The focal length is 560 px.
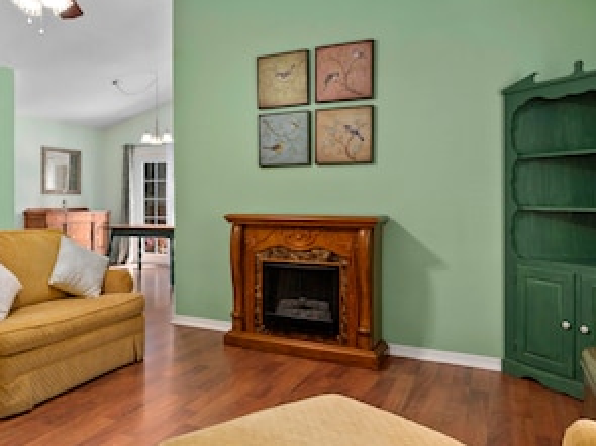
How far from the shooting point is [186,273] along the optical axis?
448 cm

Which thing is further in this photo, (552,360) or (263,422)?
(552,360)

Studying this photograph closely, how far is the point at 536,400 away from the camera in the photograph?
10.8 feet

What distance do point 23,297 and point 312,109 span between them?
7.84 feet

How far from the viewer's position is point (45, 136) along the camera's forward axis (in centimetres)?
791

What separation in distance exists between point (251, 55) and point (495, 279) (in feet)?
7.55

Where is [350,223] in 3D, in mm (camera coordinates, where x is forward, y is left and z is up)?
(3708, -291, 7)

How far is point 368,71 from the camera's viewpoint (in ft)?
13.0

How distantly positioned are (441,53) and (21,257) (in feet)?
9.75

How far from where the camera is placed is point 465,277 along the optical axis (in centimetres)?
387

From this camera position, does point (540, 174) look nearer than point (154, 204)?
Yes

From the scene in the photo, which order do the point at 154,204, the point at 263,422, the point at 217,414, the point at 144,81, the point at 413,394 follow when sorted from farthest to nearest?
the point at 154,204, the point at 144,81, the point at 413,394, the point at 217,414, the point at 263,422

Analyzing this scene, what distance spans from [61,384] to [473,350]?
2555mm

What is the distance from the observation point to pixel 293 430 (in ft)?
4.98

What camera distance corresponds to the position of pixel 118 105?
8196 millimetres

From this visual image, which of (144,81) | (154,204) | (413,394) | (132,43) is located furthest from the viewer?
(154,204)

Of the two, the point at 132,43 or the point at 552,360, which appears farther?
the point at 132,43

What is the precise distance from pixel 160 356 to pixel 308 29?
2.56m

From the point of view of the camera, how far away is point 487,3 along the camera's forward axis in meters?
3.77

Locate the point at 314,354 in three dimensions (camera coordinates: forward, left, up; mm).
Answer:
(3780, -62, -853)

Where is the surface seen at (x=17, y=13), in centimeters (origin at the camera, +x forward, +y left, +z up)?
(444, 249, 187)

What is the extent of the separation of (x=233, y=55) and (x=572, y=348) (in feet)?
9.53

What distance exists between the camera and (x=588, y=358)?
2478mm
